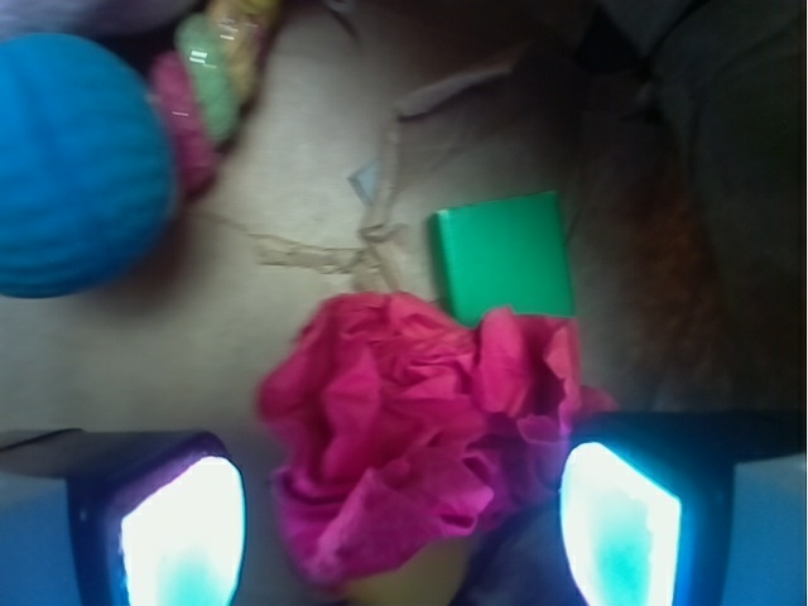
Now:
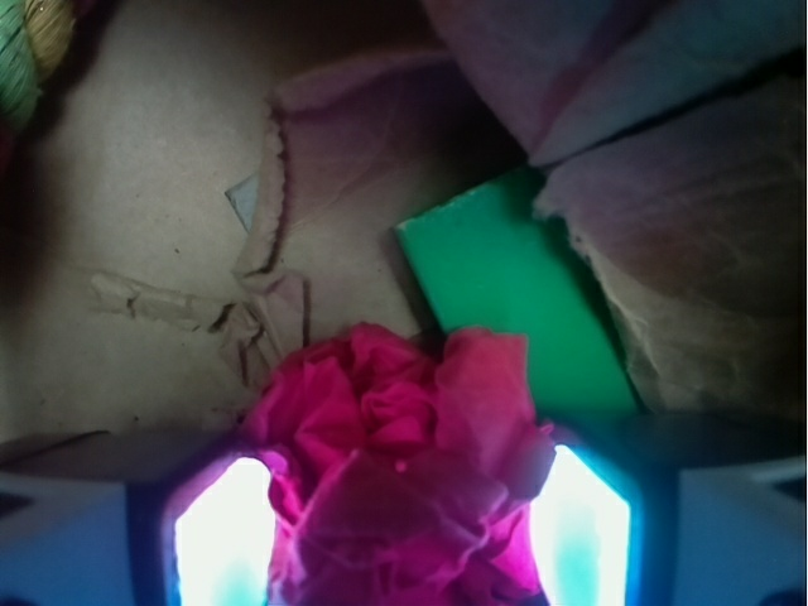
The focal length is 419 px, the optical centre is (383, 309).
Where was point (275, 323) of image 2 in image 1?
[391, 263]
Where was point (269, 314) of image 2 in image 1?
[385, 257]
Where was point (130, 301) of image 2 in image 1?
[288, 255]
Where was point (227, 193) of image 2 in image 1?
[351, 177]
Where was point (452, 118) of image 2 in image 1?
[501, 115]
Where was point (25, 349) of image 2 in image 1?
[214, 293]
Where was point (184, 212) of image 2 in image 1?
[323, 192]
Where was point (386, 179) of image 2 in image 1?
[459, 161]
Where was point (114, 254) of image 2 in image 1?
[276, 223]
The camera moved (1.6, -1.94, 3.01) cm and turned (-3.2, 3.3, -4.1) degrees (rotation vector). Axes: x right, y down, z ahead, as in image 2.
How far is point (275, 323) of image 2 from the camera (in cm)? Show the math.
Match in image 1: (391, 263)
Lens distortion: small
Without the rotation = (391, 263) rotated by (3.2, -3.3, 4.1) degrees = (371, 239)
Shift in x = 371 − 275 = 96 px
Pixels from centre = 371 − 383 = -12 px
Depth = (focal length × move right − pixels from centre × move ahead) / shift = (419 × 1.6 − (-12) × 3.01) / 96 = (670.4 − (-36.12)) / 96 = 706.52 / 96 = 7.4 cm
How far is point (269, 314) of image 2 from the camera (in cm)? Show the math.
Match in image 1: (385, 257)
Lens distortion: small
Without the rotation = (385, 257) rotated by (3.2, -3.3, 4.1) degrees = (365, 232)
Shift in x = 365 − 269 = 96 px
Pixels from centre = 365 − 383 = -18 px
Depth = (focal length × move right − pixels from centre × move ahead) / shift = (419 × 1.6 − (-18) × 3.01) / 96 = (670.4 − (-54.18)) / 96 = 724.58 / 96 = 7.5 cm
